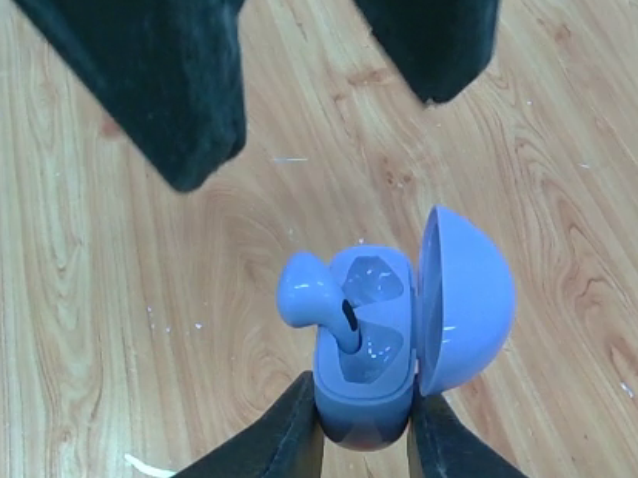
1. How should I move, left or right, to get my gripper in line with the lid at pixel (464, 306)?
Easy: right.
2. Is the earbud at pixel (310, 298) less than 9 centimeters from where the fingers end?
Yes.
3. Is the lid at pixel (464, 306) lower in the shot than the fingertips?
No.
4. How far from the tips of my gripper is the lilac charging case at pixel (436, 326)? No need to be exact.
About 4 centimeters from the lilac charging case at pixel (436, 326).
